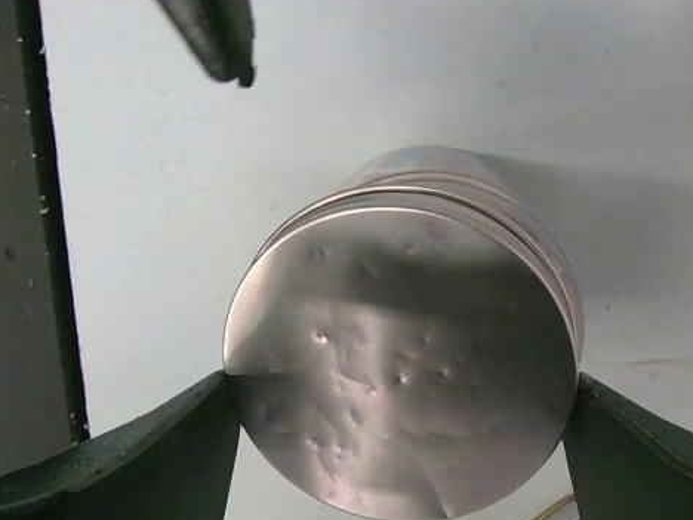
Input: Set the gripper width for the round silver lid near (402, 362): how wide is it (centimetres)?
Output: 7.9 centimetres
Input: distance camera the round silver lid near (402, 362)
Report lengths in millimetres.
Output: 130 millimetres
